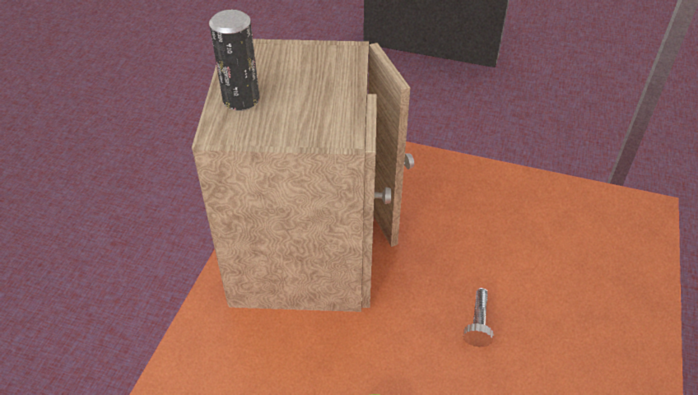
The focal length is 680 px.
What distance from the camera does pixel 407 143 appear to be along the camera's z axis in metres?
1.46

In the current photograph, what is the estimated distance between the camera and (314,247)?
1040mm

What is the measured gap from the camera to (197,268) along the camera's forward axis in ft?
7.70

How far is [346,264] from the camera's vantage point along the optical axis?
1068 mm

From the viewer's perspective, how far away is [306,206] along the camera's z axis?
975 mm

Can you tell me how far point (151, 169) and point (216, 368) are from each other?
174.3 cm

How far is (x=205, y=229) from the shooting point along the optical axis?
2.47m

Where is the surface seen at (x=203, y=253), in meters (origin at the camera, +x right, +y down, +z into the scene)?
(-0.511, 0.198, 2.393)

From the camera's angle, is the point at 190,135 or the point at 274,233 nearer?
the point at 274,233

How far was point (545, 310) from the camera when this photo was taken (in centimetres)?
116.2

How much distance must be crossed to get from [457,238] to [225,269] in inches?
17.44

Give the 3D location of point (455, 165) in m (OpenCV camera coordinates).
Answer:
(0.221, -0.066, 1.409)

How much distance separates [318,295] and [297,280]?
0.172 ft

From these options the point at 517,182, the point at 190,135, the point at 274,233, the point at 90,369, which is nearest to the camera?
the point at 274,233

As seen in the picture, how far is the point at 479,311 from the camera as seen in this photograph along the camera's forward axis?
44.24 inches

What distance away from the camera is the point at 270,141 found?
91.6 cm

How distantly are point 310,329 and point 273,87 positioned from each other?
0.41 metres

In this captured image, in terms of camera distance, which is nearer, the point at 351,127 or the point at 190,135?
the point at 351,127

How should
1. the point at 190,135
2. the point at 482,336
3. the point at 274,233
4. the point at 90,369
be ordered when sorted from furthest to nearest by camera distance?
the point at 190,135 → the point at 90,369 → the point at 482,336 → the point at 274,233

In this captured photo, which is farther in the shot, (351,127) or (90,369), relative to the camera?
(90,369)

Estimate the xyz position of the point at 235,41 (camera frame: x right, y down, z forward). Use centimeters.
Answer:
(-14.5, -20.0, 87.3)

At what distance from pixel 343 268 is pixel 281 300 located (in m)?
0.14

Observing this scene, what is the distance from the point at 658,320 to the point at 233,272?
2.346 feet
